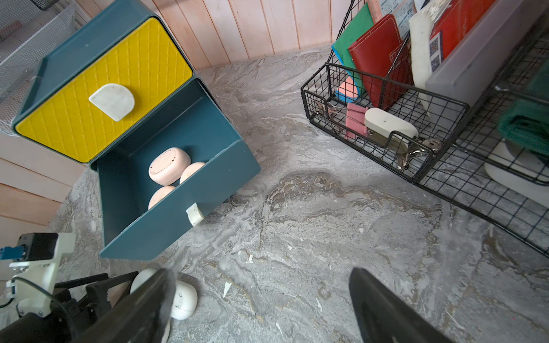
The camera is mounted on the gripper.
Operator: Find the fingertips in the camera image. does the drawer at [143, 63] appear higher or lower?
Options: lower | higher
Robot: higher
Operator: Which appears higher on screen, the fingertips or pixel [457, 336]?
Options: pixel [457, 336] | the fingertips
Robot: the fingertips
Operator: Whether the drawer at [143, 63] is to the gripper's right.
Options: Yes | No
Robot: No
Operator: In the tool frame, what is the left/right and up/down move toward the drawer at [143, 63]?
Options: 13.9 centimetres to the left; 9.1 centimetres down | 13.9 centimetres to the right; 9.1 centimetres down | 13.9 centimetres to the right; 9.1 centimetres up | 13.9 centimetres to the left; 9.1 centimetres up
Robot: 13.9 centimetres to the left; 9.1 centimetres up
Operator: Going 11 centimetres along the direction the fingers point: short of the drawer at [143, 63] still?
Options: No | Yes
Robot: Yes
